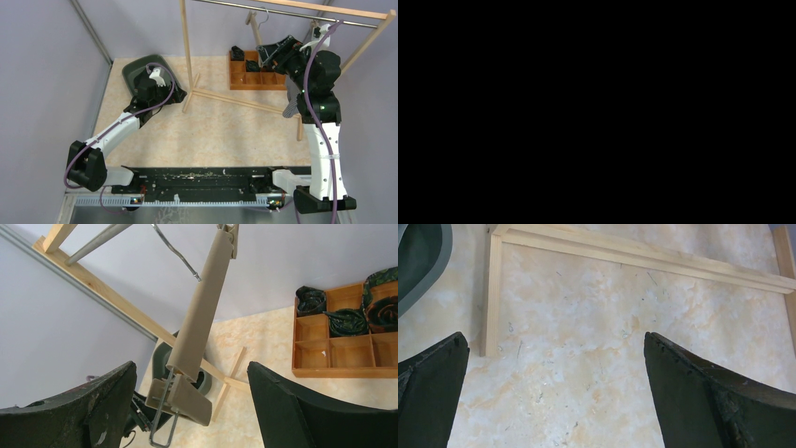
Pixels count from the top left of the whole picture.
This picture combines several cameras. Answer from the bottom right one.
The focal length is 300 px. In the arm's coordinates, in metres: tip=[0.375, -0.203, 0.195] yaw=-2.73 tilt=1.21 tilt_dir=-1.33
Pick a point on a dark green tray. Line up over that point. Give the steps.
Dark green tray: at (439, 239)
Spot straight below the gripper: (482, 369)
Error right in the image ≈ -0.057 m
Error up in the image ≈ 0.102 m
Image right, in the arm's axes = (cos(yaw), sin(yaw)) = (cos(-2.73), sin(-2.73)) = (-0.916, -0.400)
Image up, in the arm's axes = (-sin(yaw), cos(yaw)) = (0.400, -0.916)
Move = error right × image right + error up × image up = -0.057 × (-0.916, -0.400) + 0.102 × (0.400, -0.916) = (0.093, -0.071) m
New position = tip + move = (0.375, -0.203) + (0.093, -0.071) = (0.468, -0.274) m
Distance to move = √(0.093² + (-0.071)²) = 0.117 m
Lined up before moving (within 0.02 m)? 0.117 ≥ 0.02, so no
